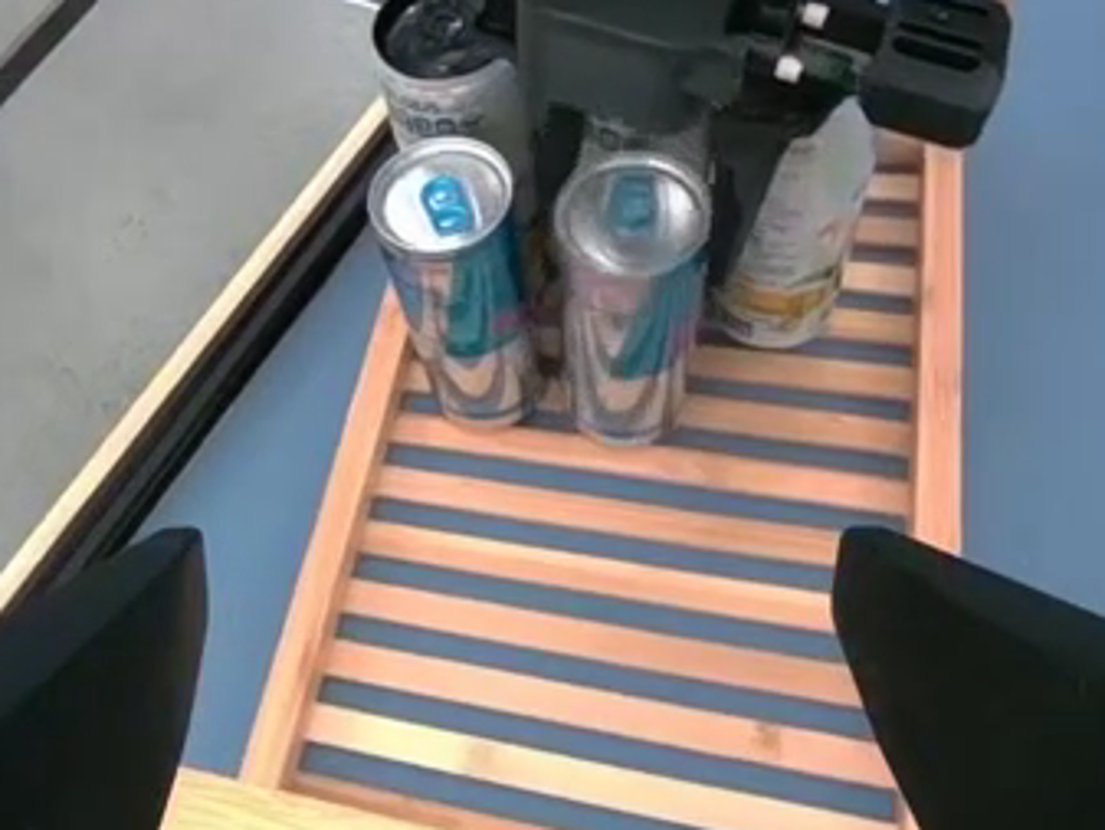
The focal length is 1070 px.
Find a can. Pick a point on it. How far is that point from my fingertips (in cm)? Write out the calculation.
Where the fingertips would meet: at (521, 575), depth ≈ 11.0 cm
Can: at (437, 185), depth ≈ 37.9 cm
Forward = object depth − fingertip depth = 37.9 − 11.0 = 26.9 cm
Right of the fingertips ≈ -0.5 cm
Down from the fingertips ≈ -9.2 cm
Distance = √(forward² + right² + down²) = √(26.9² + (-0.5)² + (-9.2)²) = 28.4 cm
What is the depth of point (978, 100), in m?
0.262
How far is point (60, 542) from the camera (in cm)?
47.9
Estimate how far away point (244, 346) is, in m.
0.518
